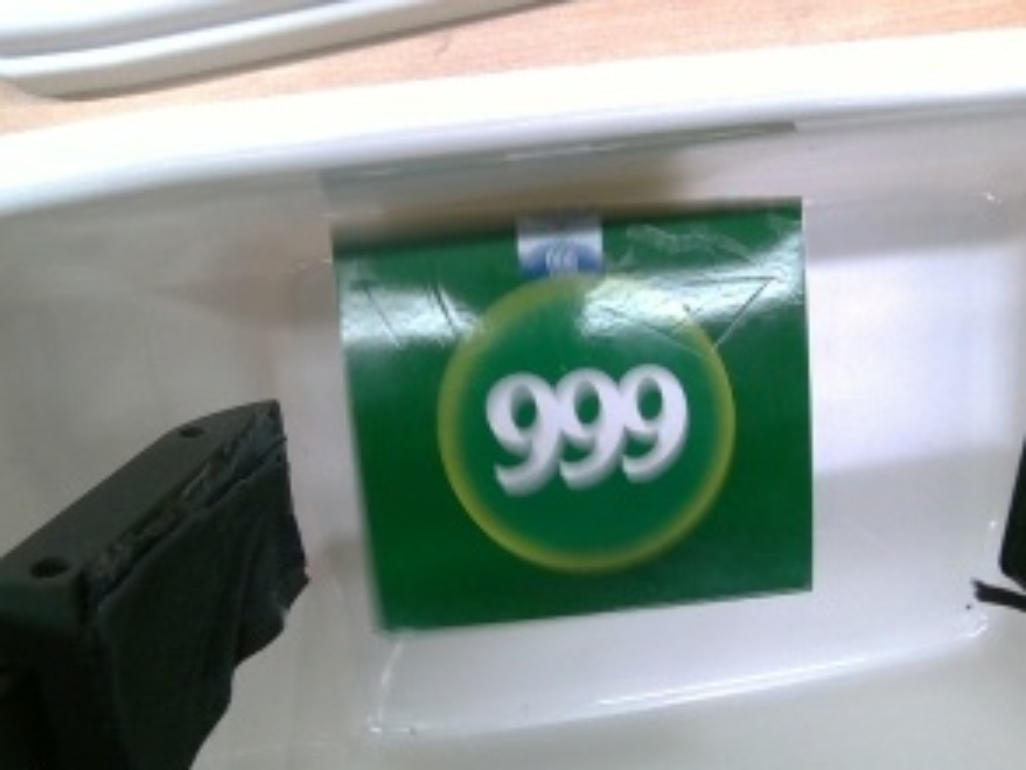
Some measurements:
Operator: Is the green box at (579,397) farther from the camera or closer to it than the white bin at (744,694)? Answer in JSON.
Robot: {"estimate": "closer"}
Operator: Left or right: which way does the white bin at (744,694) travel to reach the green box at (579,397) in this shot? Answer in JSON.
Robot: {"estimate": "left"}
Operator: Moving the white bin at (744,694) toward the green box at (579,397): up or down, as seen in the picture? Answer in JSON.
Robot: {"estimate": "up"}
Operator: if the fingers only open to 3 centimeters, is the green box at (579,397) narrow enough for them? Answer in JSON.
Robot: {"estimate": false}
